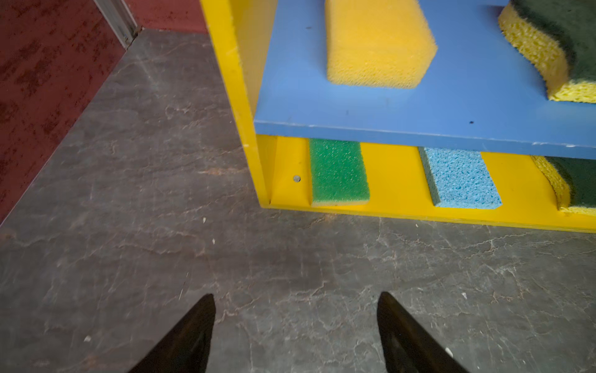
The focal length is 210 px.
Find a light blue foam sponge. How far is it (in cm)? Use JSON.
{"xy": [462, 187], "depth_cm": 25.7}
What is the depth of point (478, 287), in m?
0.232
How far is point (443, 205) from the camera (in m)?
0.255
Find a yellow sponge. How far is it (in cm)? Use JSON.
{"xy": [381, 47], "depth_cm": 13.4}
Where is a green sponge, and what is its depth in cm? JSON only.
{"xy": [340, 184], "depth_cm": 24.8}
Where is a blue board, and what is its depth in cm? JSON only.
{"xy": [479, 105], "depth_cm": 15.2}
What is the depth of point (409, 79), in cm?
15.0
